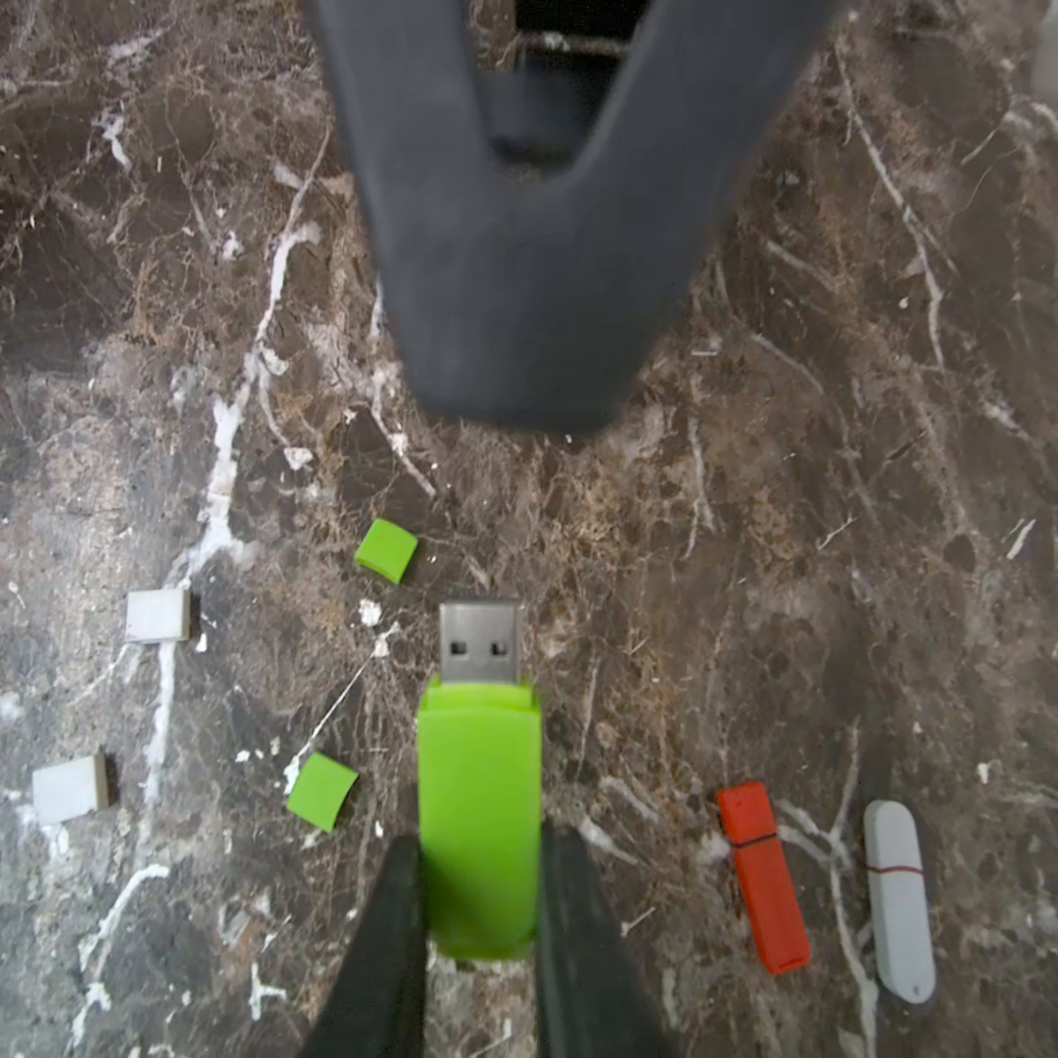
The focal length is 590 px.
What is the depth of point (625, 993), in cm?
6.2
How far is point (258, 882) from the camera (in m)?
0.190
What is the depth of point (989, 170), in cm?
33.8
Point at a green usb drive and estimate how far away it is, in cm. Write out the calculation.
Position in the image: (479, 714)
Endpoints: (479, 601), (479, 958)
Size in the image = 958 - 601 = 357 px
True size ~ 5.2 cm
Distance from the camera = focal length * true size / size in the image = 590 * 5.2 / 357 = 8.6 cm
